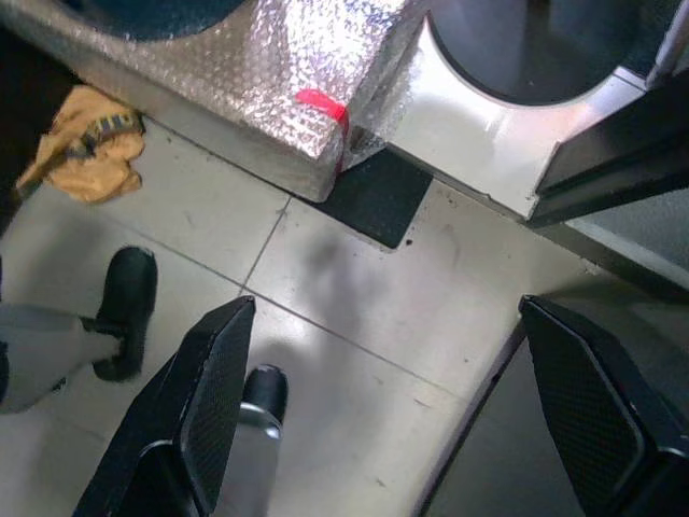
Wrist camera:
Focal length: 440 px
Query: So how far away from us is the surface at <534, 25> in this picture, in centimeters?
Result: 63.8 cm
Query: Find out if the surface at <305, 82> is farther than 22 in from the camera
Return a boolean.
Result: false
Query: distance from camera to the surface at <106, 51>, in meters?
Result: 0.396 m
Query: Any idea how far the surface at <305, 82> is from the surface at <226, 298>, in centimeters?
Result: 36.5 cm
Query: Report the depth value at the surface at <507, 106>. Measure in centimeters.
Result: 64.3 cm
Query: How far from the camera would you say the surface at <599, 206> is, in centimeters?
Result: 50.7 cm
